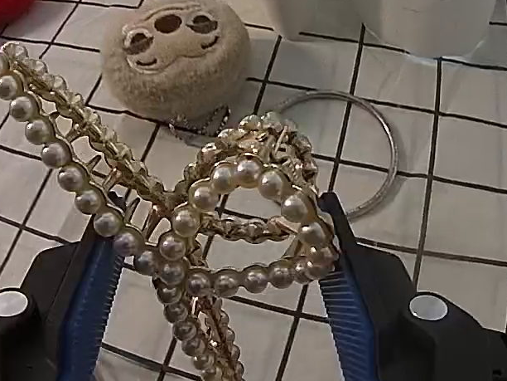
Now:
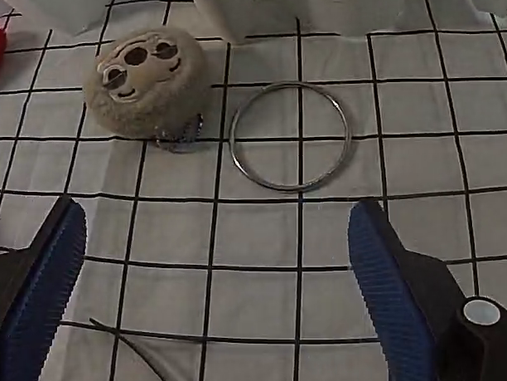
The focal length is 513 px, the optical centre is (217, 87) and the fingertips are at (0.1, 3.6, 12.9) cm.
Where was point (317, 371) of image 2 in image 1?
out of view
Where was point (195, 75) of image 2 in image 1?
[229, 59]
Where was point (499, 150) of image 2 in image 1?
out of view
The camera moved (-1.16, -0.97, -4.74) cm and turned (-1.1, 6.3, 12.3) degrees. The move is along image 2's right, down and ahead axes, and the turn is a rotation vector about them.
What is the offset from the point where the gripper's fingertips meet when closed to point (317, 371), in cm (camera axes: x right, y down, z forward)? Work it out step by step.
In image 1: out of view, so can't triangulate
Depth by eye ≈ 22.0 cm
Right of the camera ≈ 4.9 cm
Down from the camera ≈ 13.9 cm
Offset = (right, down, depth) − fingertips = (4.9, 13.9, 22.0) − (0.1, 3.6, 12.9) = (4.8, 10.3, 9.1) cm
Between the fingers? no
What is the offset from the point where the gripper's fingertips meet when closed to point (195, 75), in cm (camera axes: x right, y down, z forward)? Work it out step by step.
In image 1: (229, 59)
Lens distortion: small
Without the rotation = (229, 59) rotated by (1.1, -6.3, -12.3) degrees = (166, 53)
Shift in x = 166 − 195 = -29 px
Pixels from centre = 166 − 217 = -51 px
Depth = (focal length × move right − pixels from centre × move ahead) ÷ shift = (513 × (-1.16) − (-51) × (-4.74)) ÷ (-29) = (-595.08 − 241.74) ÷ (-29) = -836.82 ÷ (-29) = 28.9 cm
Right of the camera = (x − centre x) × depth ÷ focal length = (195 − 217) × 28.9 ÷ 513 = -1.2 cm
Down from the camera = (y − centre y) × depth ÷ focal length = (75 − 87) × 28.9 ÷ 513 = -0.7 cm
Offset = (right, down, depth) − fingertips = (-1.2, -0.7, 28.9) − (0.1, 3.6, 12.9) = (-1.3, -4.3, 16.0) cm
Between the fingers? no
